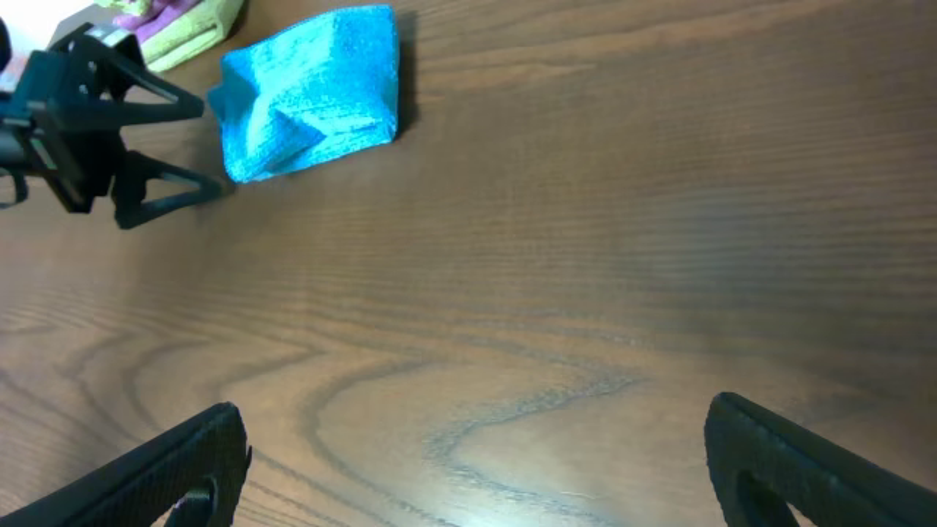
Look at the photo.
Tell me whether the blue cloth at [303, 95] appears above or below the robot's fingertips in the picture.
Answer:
Above
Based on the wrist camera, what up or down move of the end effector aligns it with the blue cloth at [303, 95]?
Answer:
4.0 cm up
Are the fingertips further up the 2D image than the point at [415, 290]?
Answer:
No
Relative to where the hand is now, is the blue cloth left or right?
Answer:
Left
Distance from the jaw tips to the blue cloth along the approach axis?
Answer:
Approx. 26.4 cm
